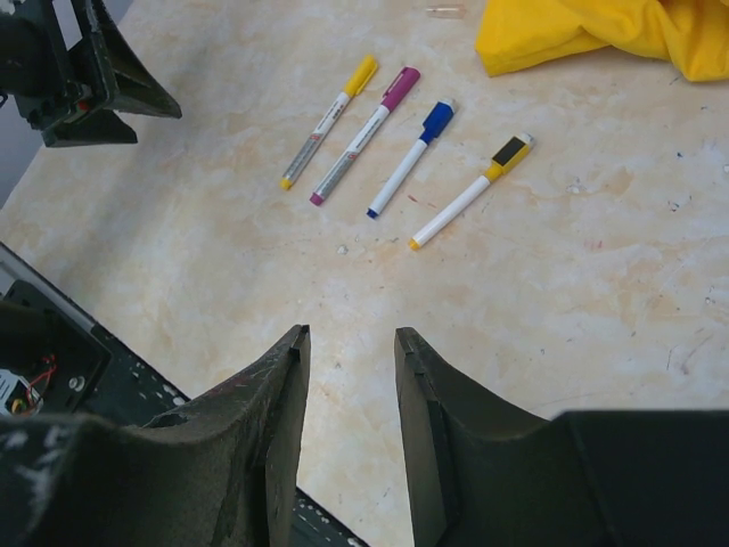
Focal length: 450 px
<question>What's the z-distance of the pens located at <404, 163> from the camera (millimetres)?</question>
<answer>344</answer>
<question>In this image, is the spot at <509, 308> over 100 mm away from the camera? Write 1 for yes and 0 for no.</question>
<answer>1</answer>
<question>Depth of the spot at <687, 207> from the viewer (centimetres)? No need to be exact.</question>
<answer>26</answer>
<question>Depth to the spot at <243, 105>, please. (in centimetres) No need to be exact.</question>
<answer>46</answer>
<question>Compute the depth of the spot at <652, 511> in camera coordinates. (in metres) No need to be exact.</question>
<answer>0.03</answer>
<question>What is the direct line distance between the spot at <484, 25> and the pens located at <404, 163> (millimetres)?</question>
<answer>119</answer>
